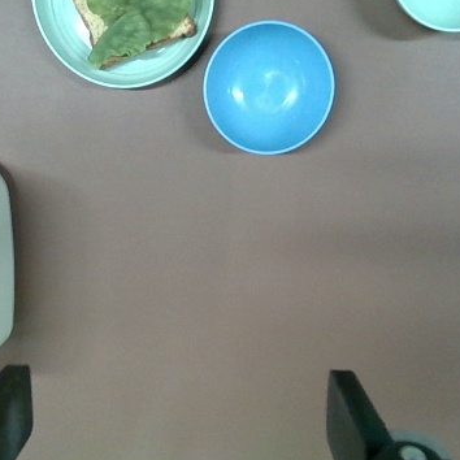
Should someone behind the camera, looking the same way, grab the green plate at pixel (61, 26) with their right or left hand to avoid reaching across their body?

Left.

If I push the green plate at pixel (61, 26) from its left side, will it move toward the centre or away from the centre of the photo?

Toward the centre.

